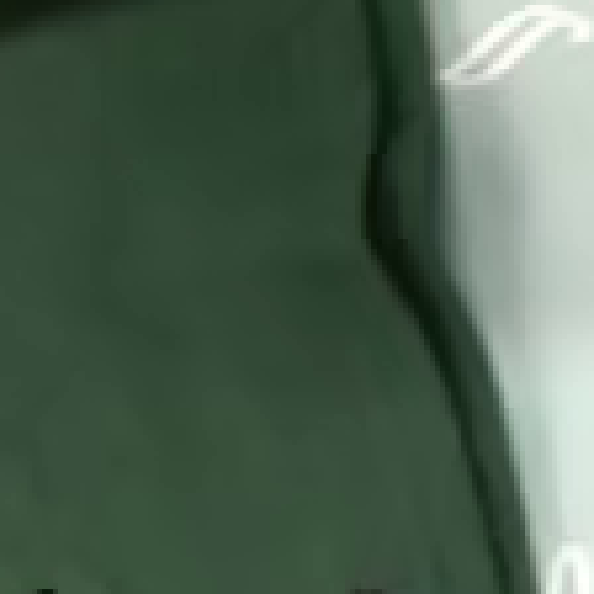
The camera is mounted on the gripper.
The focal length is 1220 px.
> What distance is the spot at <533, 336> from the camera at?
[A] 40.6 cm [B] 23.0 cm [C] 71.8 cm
[B] 23.0 cm
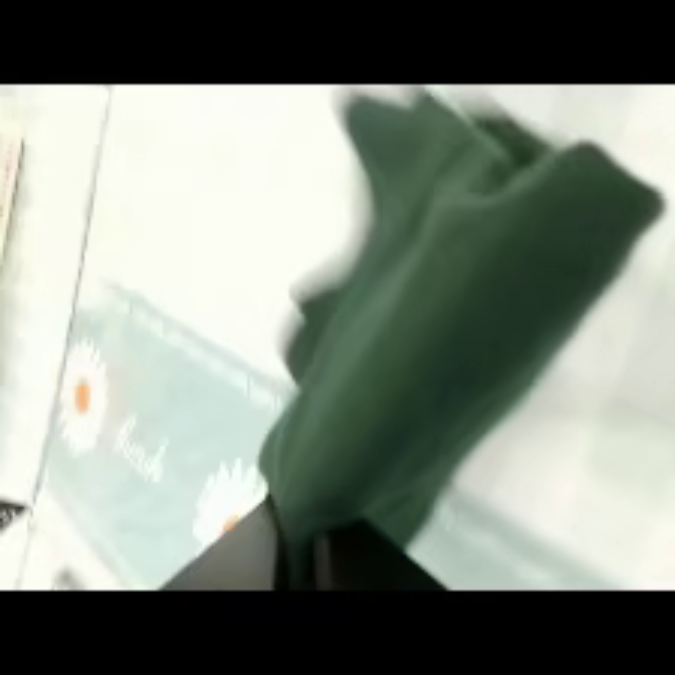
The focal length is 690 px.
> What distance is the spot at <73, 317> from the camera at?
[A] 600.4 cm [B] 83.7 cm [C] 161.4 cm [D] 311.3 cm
[B] 83.7 cm
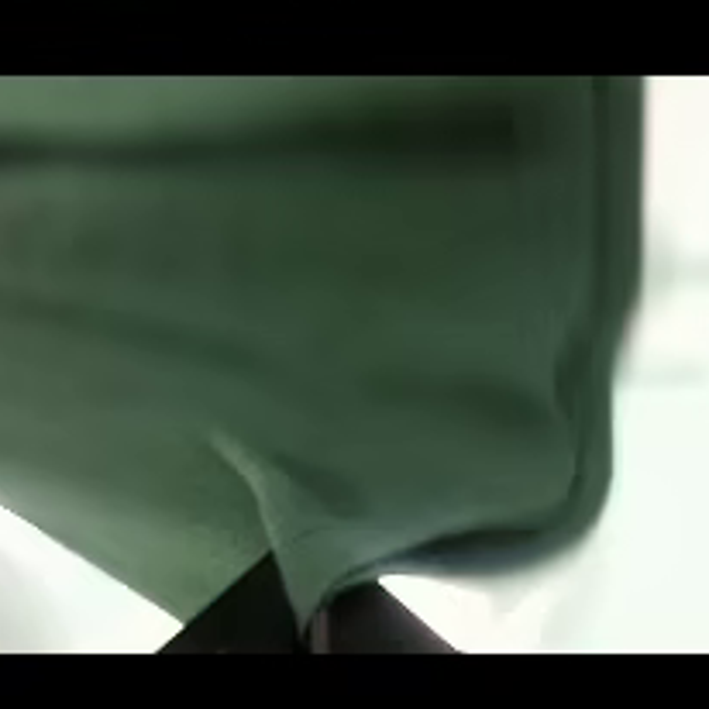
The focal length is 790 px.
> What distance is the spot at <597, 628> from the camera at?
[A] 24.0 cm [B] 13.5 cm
[A] 24.0 cm
